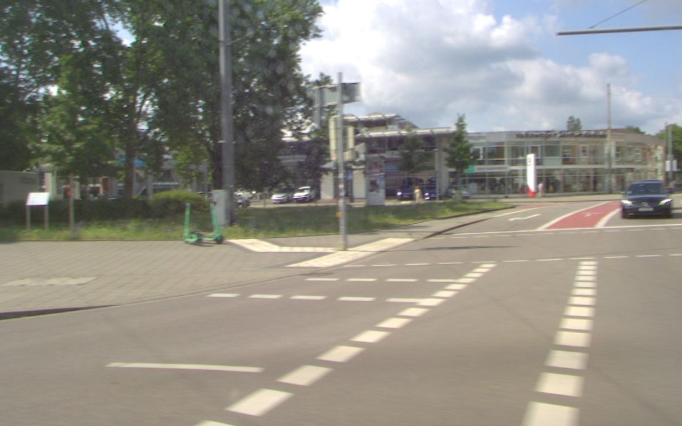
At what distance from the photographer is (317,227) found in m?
21.9

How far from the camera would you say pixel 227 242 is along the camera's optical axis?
16.5m

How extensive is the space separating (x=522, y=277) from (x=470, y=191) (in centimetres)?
5598

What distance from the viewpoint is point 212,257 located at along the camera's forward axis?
13376mm

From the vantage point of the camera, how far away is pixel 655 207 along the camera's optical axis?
2213cm

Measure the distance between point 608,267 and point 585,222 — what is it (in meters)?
13.2

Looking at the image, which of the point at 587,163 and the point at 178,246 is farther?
the point at 587,163

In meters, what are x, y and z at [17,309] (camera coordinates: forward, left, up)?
(7.57, 4.53, -1.30)

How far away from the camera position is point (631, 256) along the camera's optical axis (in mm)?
12548

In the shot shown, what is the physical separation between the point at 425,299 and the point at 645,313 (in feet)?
9.09

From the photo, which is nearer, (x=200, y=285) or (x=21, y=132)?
(x=200, y=285)

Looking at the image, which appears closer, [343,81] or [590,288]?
[590,288]

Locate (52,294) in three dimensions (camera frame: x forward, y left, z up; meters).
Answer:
(8.76, 4.67, -1.27)

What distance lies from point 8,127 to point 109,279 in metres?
27.0

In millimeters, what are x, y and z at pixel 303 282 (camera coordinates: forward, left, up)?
(10162, 692, -1221)

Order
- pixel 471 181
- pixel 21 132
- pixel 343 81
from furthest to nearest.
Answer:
pixel 471 181, pixel 21 132, pixel 343 81

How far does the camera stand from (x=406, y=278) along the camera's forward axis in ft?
33.7

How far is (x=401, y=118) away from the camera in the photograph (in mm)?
70900

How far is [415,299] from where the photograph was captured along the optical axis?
26.9 ft

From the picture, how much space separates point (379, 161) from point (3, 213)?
2357cm

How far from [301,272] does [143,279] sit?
3.10 meters

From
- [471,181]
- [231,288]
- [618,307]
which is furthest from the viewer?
[471,181]

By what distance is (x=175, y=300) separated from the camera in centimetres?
841
